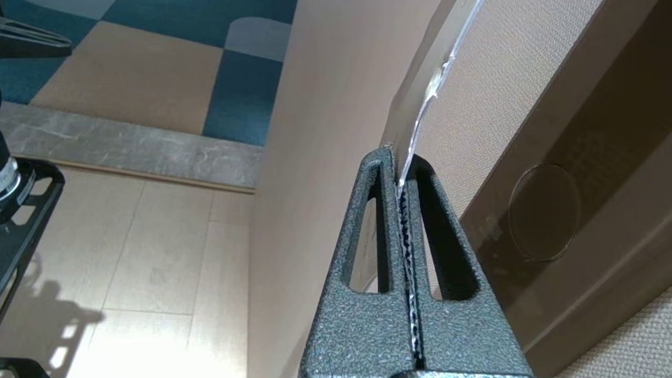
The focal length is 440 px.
Which is closer to where the photo was taken from, point x=79, y=301 or point x=127, y=94?
A: point x=79, y=301
B: point x=127, y=94
Answer: A
I wonder if point x=4, y=255 is further away from the camera than point x=239, y=66.
A: Yes
B: No
Answer: B
Find the depth of point x=56, y=137.
A: 236 cm
B: 72 cm
C: 131 cm
D: 40 cm
Answer: C
